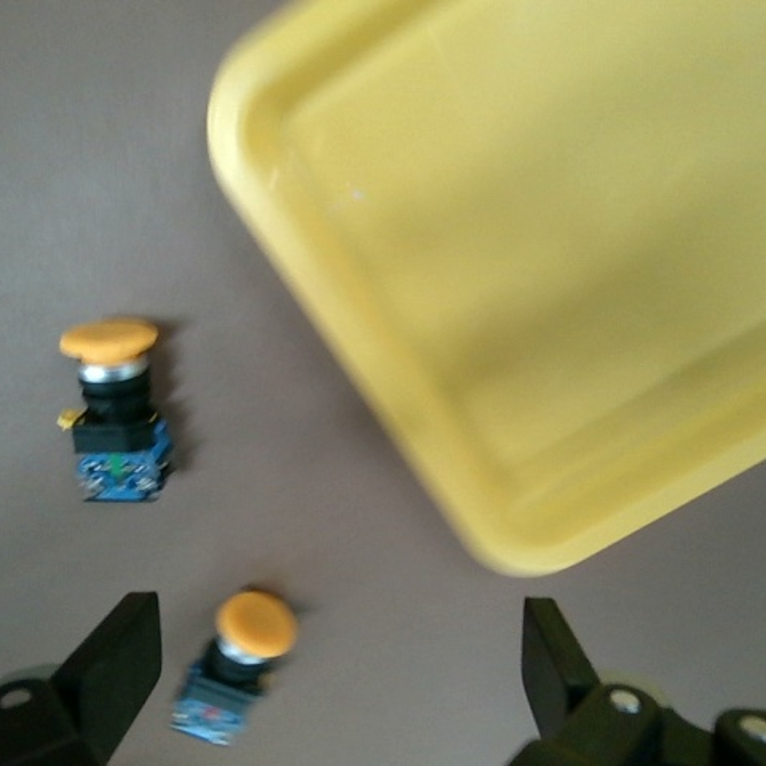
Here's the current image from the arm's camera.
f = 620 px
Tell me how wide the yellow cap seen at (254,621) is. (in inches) 1.6
